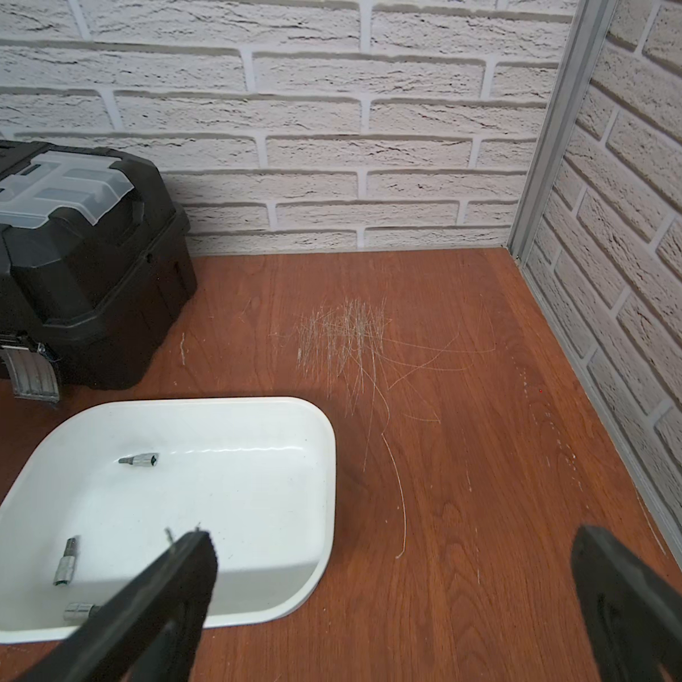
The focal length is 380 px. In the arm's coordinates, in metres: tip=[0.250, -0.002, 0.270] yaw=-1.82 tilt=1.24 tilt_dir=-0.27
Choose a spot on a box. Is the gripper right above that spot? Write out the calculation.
Box: pixel (329, 460)
Going straight down, the gripper lands at: (372, 677)
Gap right in the picture ≈ -0.046 m
Gap up in the picture ≈ 0.127 m
Picture right, in the arm's axes = (cos(yaw), sin(yaw)) = (cos(-1.82), sin(-1.82)) = (-0.247, -0.969)
Picture up, in the arm's axes = (-sin(yaw), cos(yaw)) = (0.969, -0.247)
Move = gap right · picture right + gap up · picture up = -0.046 · (-0.247, -0.969) + 0.127 · (0.969, -0.247) = (0.134, 0.013) m
Goal = tip + move = (0.250, -0.002) + (0.134, 0.013) = (0.384, 0.011) m
Distance to move = √(0.134² + 0.013²) = 0.135 m
Lined up (within 0.02 m)? 0.135 ≥ 0.02, so no
